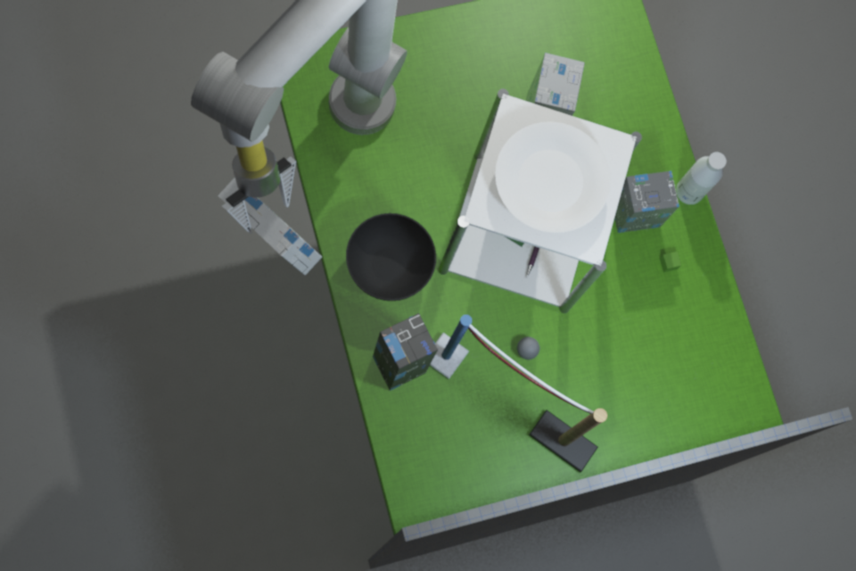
the box seen at (404, 351) / the cube seen at (670, 261) distance: 1.8 ft
camera-to-ball seen at (528, 348) distance: 7.4 ft
camera-to-bottle seen at (701, 178) distance: 7.5 ft
the box seen at (404, 351) depth estimate: 6.8 ft
